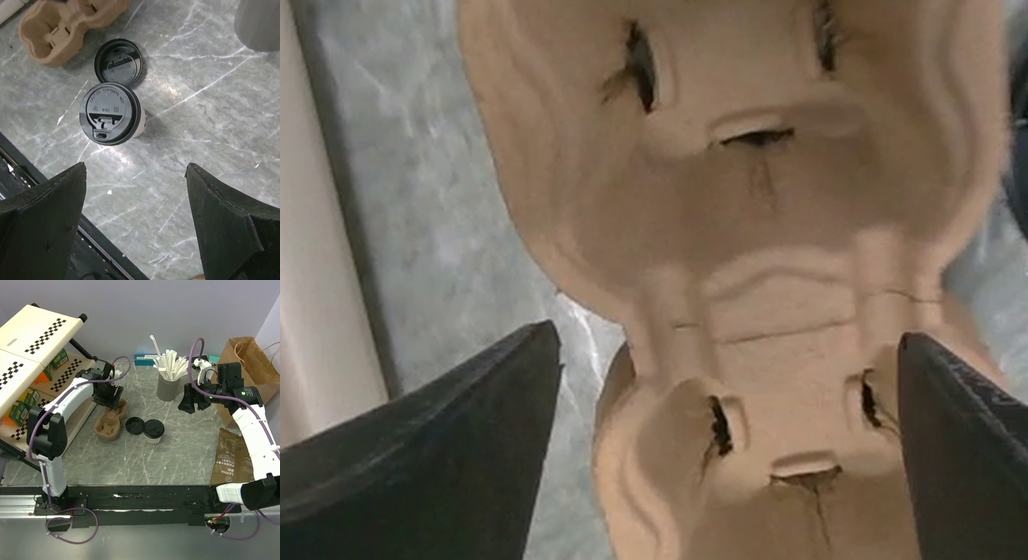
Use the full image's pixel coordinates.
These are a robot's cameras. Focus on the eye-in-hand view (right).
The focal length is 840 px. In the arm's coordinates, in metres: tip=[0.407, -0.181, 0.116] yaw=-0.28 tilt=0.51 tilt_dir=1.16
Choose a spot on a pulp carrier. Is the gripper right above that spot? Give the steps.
Pulp carrier: at (730, 154)
Where the gripper would land: (721, 262)
Error right in the image ≈ 0.003 m
Error up in the image ≈ 0.015 m
Image right, in the arm's axes = (cos(yaw), sin(yaw)) = (cos(-0.28), sin(-0.28)) = (0.961, -0.276)
Image up, in the arm's axes = (-sin(yaw), cos(yaw)) = (0.276, 0.961)
Move = error right · image right + error up · image up = 0.003 · (0.961, -0.276) + 0.015 · (0.276, 0.961) = (0.007, 0.014) m
New position = tip + move = (0.407, -0.181) + (0.007, 0.014) = (0.414, -0.167) m
Distance to move = √(0.007² + 0.014²) = 0.016 m
Lined up (within 0.02 m)? 0.016 < 0.02, so yes
